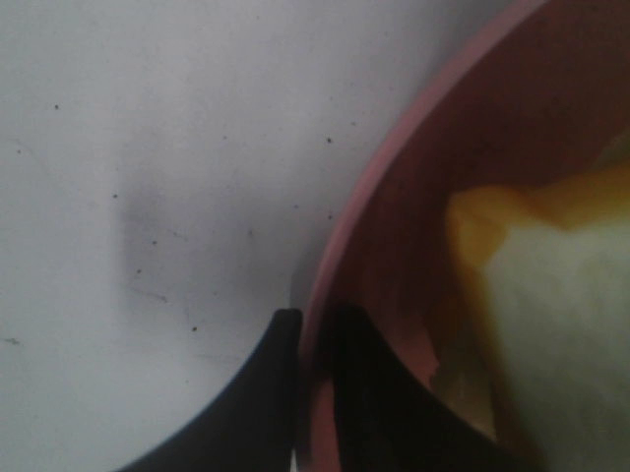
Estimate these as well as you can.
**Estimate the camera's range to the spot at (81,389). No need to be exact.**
14 centimeters

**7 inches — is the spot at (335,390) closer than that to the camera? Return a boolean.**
true

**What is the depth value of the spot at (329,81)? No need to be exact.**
11 centimeters

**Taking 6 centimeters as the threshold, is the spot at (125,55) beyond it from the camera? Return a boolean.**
true

